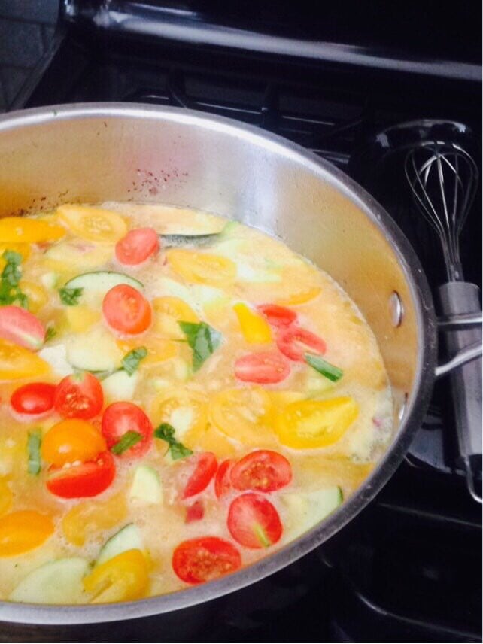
> Report the depth value at the red cherry tomato half located at (82, 478).
approx. 507 mm
> For this image, determine the depth of the yellow cherry tomato half located at (315, 422).
approx. 543 mm
> Tell me the distance from the camera to the surface at (259, 3).
approx. 635 mm
